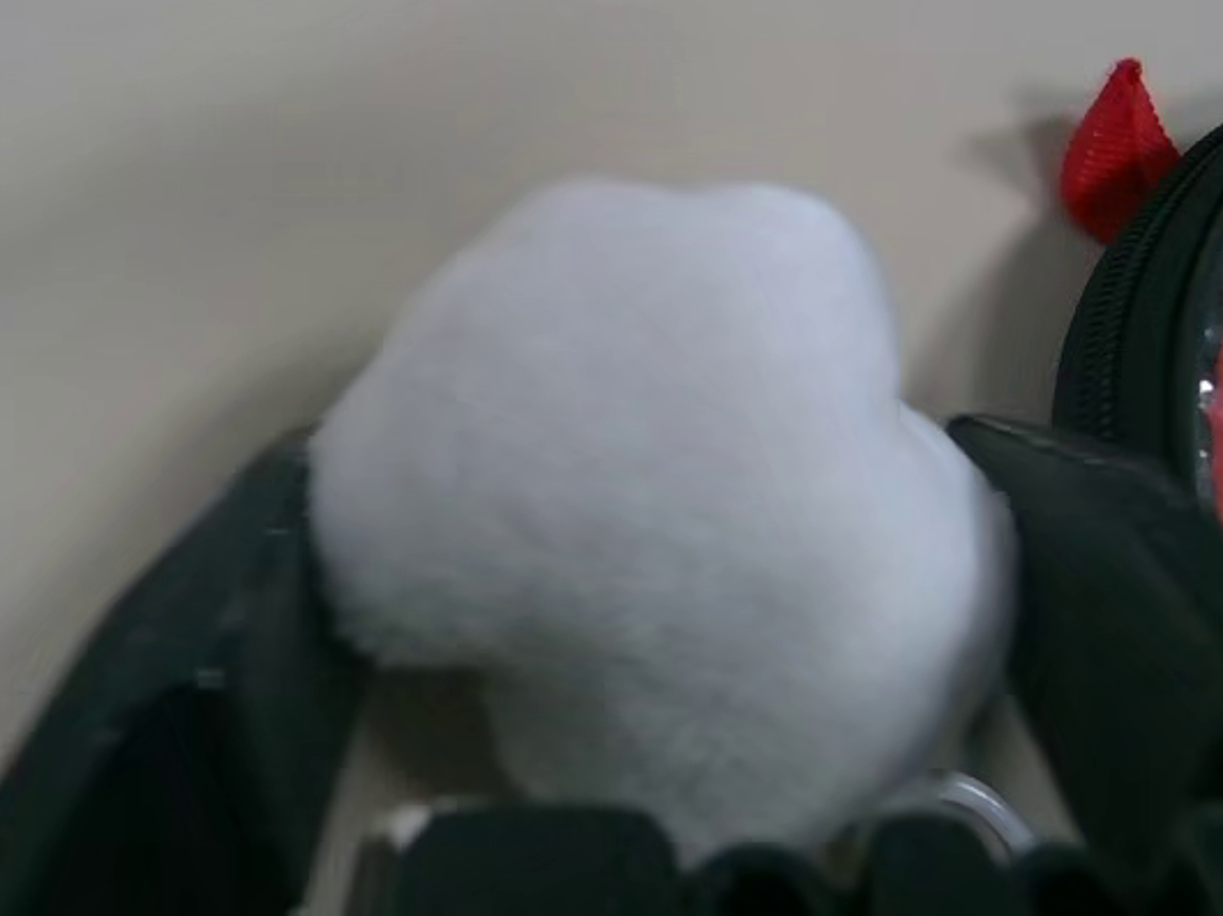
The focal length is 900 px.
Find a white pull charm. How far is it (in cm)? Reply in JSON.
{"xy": [649, 501], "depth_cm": 6.7}
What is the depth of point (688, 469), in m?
0.067
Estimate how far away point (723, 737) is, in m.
0.070
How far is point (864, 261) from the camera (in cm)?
8.0
